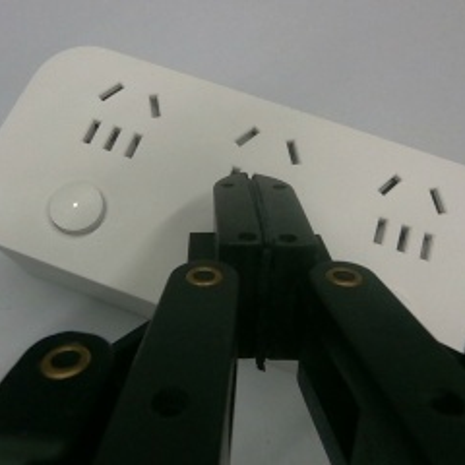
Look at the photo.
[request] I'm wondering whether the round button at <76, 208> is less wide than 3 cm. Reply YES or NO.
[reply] YES
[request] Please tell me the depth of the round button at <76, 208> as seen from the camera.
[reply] About 11 cm from the camera.
